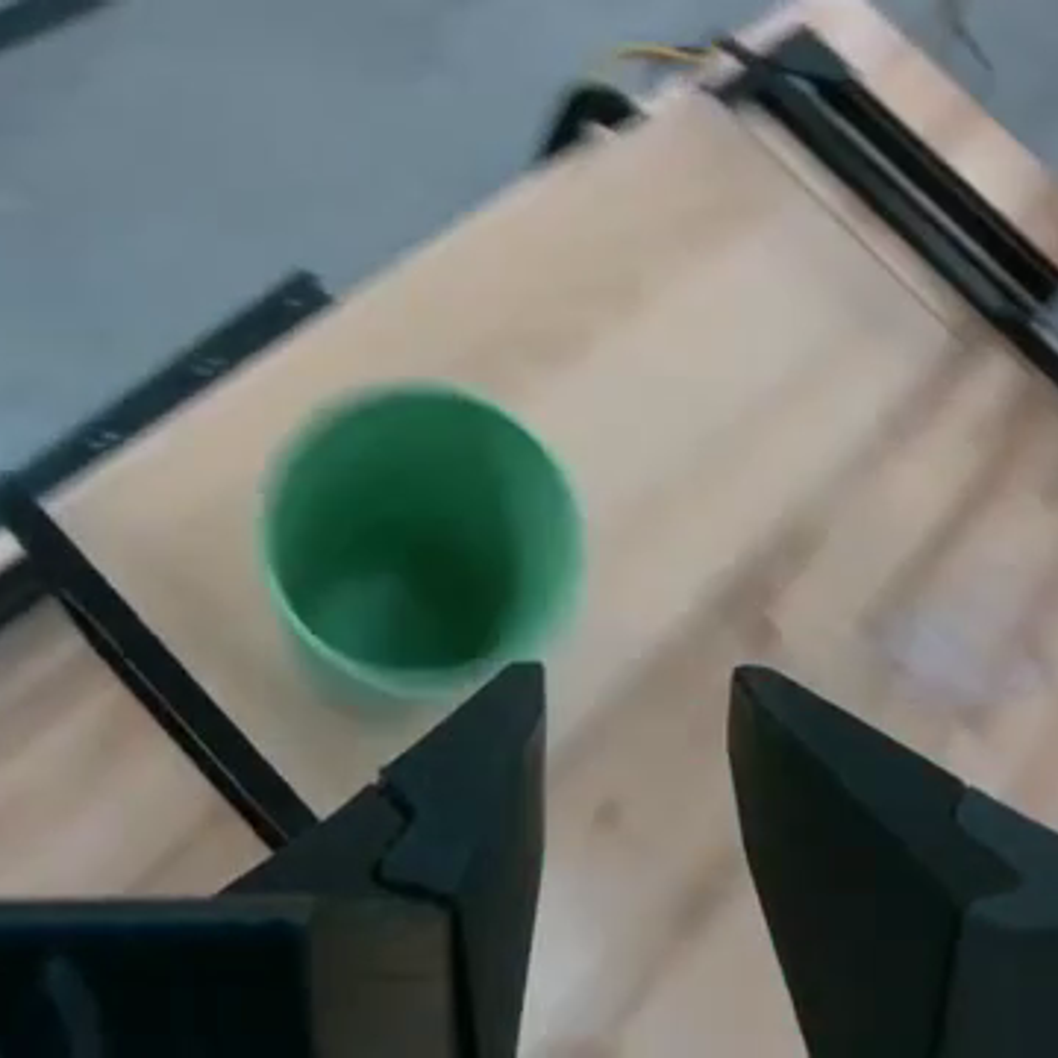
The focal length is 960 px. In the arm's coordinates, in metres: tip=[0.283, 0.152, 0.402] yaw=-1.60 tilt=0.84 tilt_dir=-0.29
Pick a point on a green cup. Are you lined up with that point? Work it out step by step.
Green cup: pixel (415, 545)
Where the gripper would land, going straight down: (351, 933)
Error right in the image: about -0.003 m
Error up in the image: about 0.119 m
Image right, in the arm's axes = (cos(yaw), sin(yaw)) = (cos(-1.60), sin(-1.60)) = (-0.029, -1.000)
Image up, in the arm's axes = (-sin(yaw), cos(yaw)) = (1.000, -0.029)
Move = error right * image right + error up * image up = -0.003 * (-0.029, -1.000) + 0.119 * (1.000, -0.029) = (0.119, 0.000) m
Target = tip + move = (0.283, 0.152) + (0.119, 0.000) = (0.402, 0.152) m
Distance to move = sqrt(0.119^2 + 0.000^2) = 0.119 m
Lined up (within 0.02 m)? 0.119 >= 0.02, so no
